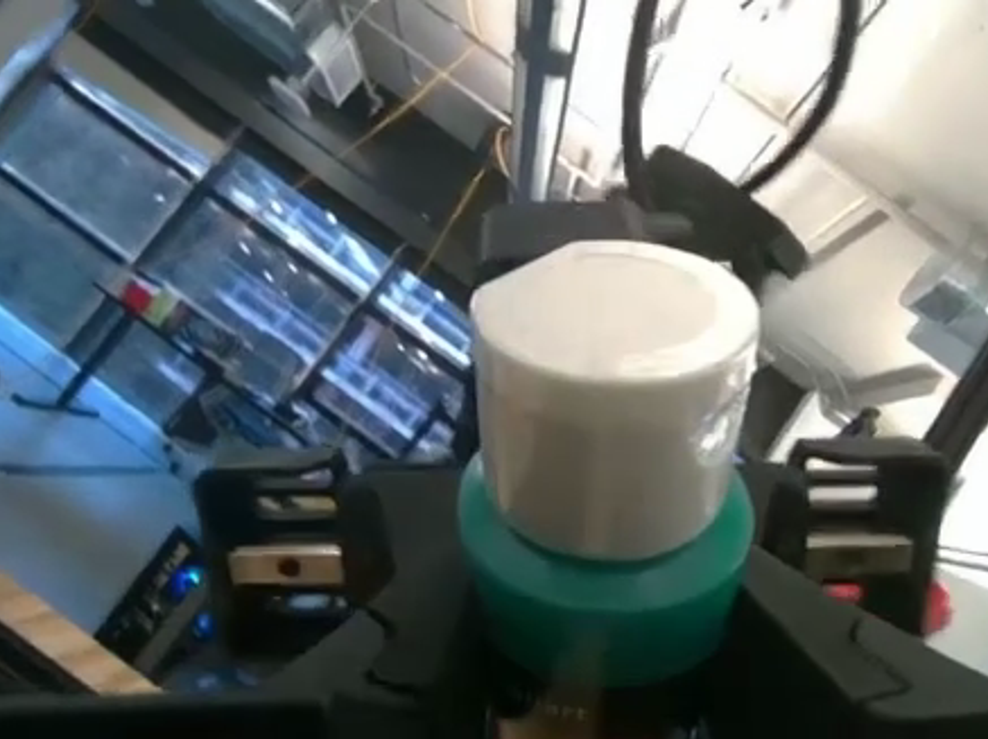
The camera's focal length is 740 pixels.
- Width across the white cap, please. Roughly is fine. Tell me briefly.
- Probably around 1 in.
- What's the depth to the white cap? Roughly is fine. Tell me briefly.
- 3 in from the camera.
